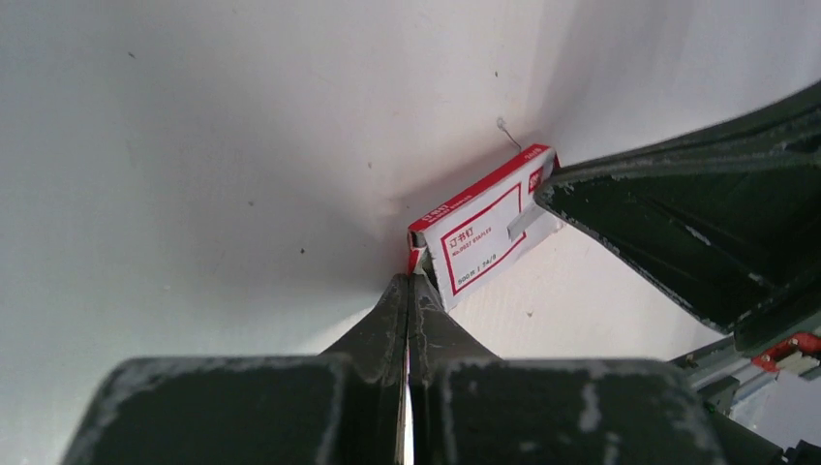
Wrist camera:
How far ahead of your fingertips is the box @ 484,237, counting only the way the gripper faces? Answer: 1.8 cm
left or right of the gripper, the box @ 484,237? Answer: right
